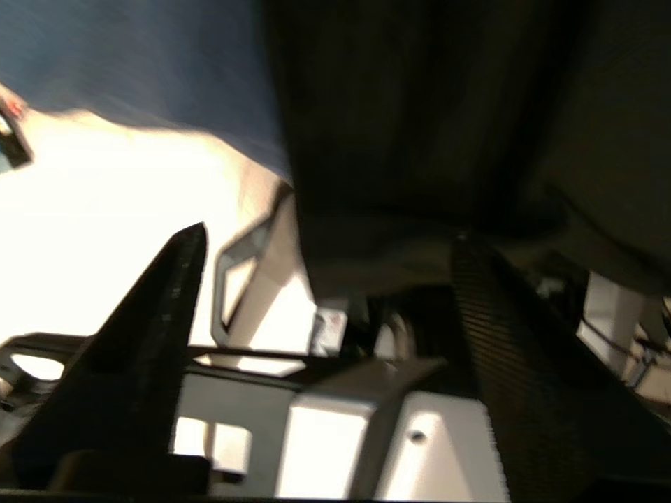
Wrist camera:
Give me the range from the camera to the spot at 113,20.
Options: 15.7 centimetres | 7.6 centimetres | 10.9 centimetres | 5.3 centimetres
15.7 centimetres

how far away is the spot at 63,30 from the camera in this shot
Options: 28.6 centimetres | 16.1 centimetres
16.1 centimetres

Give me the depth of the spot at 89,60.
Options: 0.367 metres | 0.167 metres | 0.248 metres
0.167 metres

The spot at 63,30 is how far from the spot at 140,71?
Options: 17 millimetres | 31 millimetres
31 millimetres

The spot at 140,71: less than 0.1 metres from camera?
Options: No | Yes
No

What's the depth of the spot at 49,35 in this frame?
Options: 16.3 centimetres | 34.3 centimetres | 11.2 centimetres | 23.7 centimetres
16.3 centimetres

